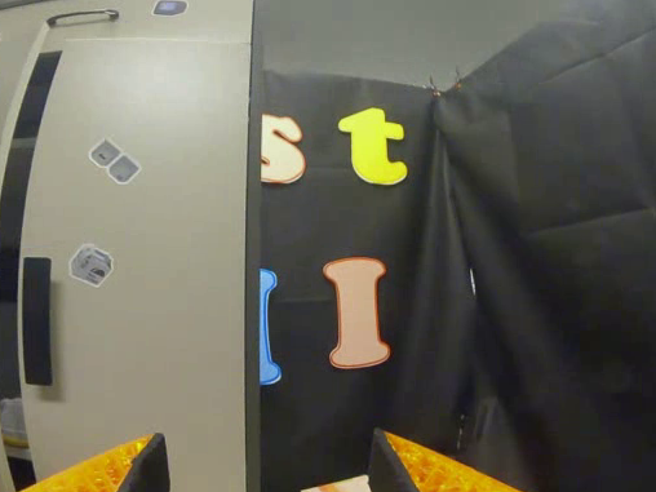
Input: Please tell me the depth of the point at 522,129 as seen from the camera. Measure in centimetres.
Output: 84.2cm
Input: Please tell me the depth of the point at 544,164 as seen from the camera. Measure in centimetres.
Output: 77.7cm
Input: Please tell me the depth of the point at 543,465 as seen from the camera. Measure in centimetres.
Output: 69.5cm
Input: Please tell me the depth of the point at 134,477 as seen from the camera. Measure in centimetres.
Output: 9.8cm
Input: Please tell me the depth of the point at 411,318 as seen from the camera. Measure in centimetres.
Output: 106.8cm
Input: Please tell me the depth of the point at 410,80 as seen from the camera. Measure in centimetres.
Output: 125.6cm
